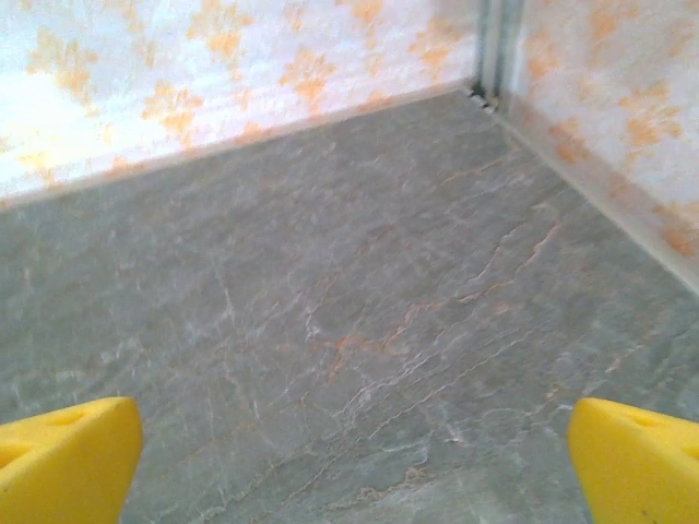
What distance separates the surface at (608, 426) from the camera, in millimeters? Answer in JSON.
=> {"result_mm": 80}
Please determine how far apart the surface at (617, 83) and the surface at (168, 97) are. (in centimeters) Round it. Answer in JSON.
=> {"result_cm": 41}
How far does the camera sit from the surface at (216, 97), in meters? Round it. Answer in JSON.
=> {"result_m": 0.43}
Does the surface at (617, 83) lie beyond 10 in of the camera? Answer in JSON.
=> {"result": true}
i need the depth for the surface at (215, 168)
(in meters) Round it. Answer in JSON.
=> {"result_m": 0.41}
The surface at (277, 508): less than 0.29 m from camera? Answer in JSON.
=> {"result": true}
